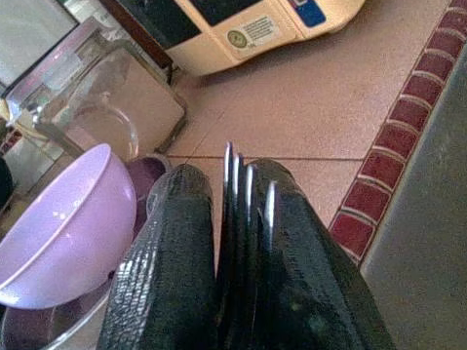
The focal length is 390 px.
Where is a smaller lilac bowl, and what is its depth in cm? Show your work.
Position in the image: (70, 238)
Endpoints: (14, 307), (127, 171)
Span in the image = sqrt((127 - 14)^2 + (307 - 171)^2) = 177 px
Real span: about 12.2 cm
Depth = focal length * real span / span in the image = 390 * 12.2 / 177 = 26.9 cm
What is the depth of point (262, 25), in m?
0.32
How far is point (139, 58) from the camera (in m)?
0.39
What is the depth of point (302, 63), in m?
0.33
